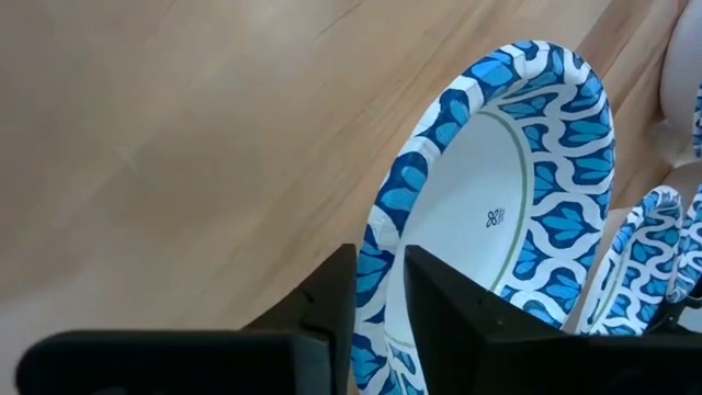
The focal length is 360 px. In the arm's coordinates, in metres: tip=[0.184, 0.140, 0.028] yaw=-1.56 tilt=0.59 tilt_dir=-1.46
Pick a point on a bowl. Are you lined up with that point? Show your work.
Bowl: pixel (496, 191)
Spot straight below the gripper: (314, 219)
Gap right in the picture: about 0.095 m
Gap up in the picture: about 0.001 m
Picture right, in the arm's axes = (cos(yaw), sin(yaw)) = (cos(-1.56), sin(-1.56)) = (0.011, -1.000)
Picture up, in the arm's axes = (-sin(yaw), cos(yaw)) = (1.000, 0.011)
Move = gap right * picture right + gap up * picture up = 0.095 * (0.011, -1.000) + 0.001 * (1.000, 0.011) = (0.002, -0.095) m
Target = tip + move = (0.184, 0.140) + (0.002, -0.095) = (0.186, 0.045) m
Length of the move = sqrt(0.002^2 + (-0.095)^2) = 0.095 m
Lined up (within 0.02 m)? 0.095 >= 0.02, so no
